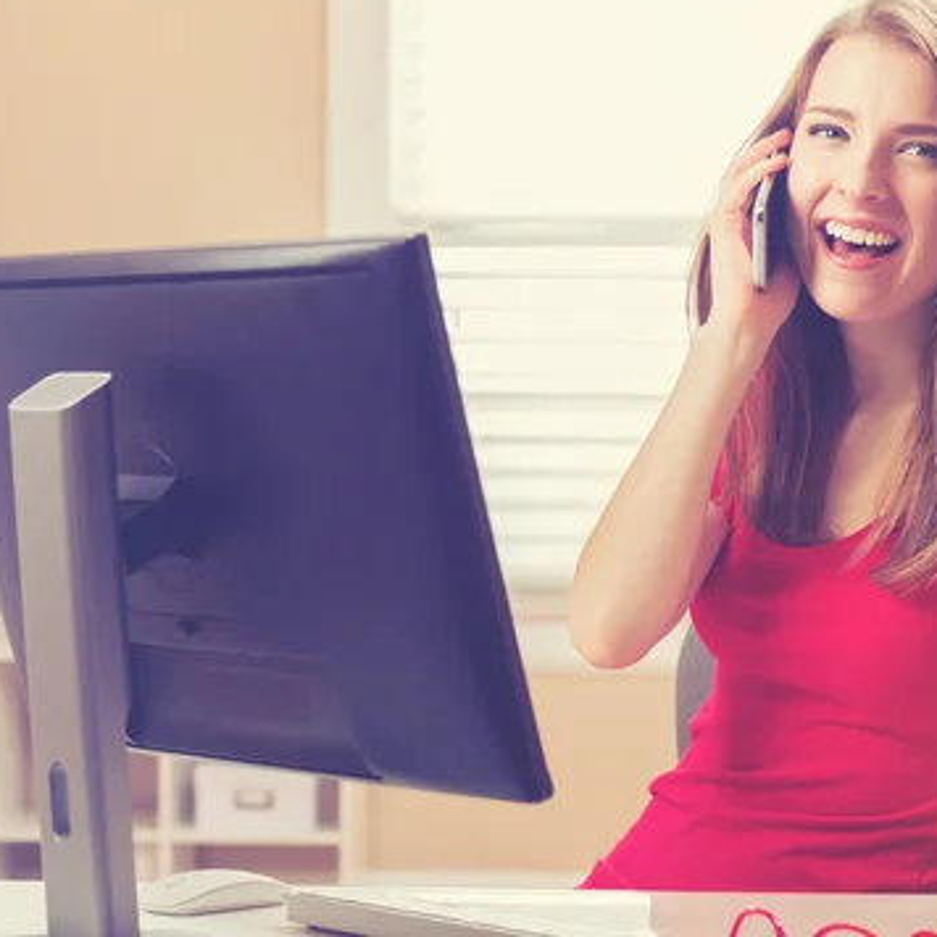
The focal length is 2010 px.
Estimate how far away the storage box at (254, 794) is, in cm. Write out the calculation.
Edge pixels: (193, 797), (317, 803)
Physical size ≈ 21.8 cm
Size in the image = √((317 − 193)² + (803 − 797)²) = 124 px
Distance from the camera = focal length × physical size / size in the image = 2010 × 21.8 / 124 = 353.4 cm
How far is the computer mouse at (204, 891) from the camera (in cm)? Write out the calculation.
Edge pixels: (138, 903), (286, 884)
Physical size ≈ 10.6 cm
Size in the image = √((286 − 138)² + (903 − 884)²) = 149 px
Distance from the camera = focal length × physical size / size in the image = 2010 × 10.6 / 149 = 143.0 cm
